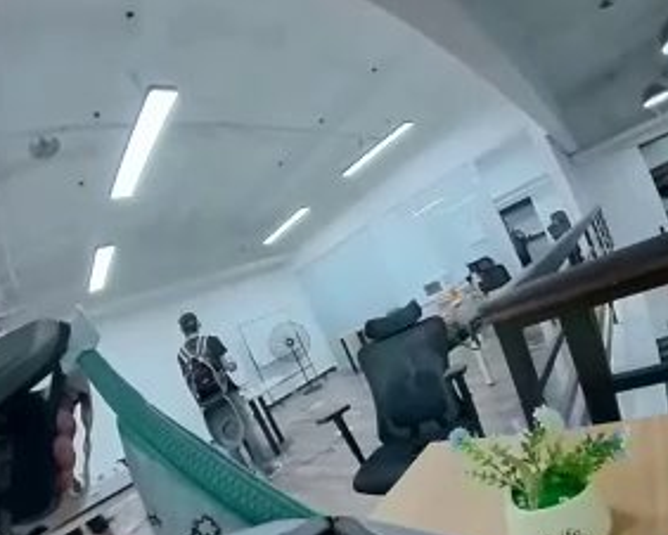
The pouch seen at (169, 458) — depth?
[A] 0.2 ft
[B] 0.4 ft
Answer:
[B] 0.4 ft
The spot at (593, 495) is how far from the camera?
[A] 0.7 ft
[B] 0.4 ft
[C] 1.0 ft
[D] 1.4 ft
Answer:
[C] 1.0 ft
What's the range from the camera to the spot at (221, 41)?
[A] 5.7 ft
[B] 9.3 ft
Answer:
[B] 9.3 ft
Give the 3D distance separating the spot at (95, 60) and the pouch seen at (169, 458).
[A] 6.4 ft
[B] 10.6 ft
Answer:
[B] 10.6 ft
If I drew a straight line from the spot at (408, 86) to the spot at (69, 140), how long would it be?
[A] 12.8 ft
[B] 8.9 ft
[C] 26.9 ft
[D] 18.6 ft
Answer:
[A] 12.8 ft
